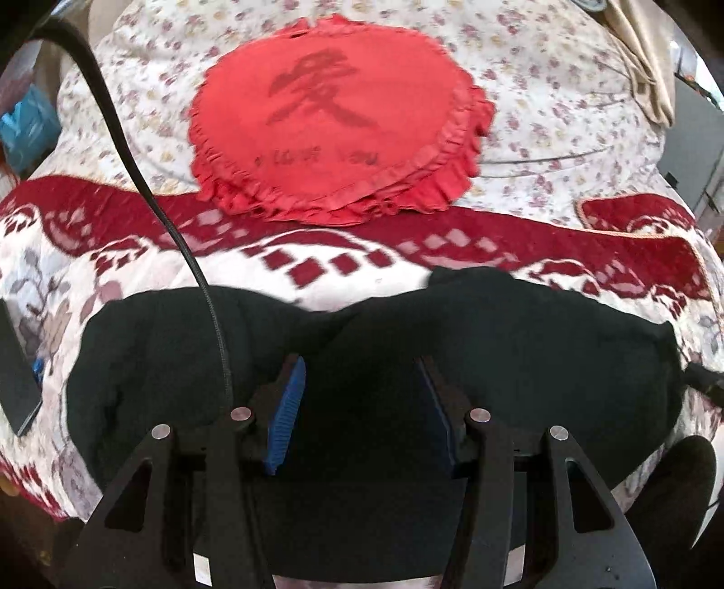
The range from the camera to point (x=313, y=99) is 25 cm.
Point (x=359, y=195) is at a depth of 28 cm.
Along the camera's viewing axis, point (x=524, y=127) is 37 cm out.
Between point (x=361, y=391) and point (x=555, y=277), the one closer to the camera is point (x=361, y=391).
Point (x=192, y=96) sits 32 cm from the camera.
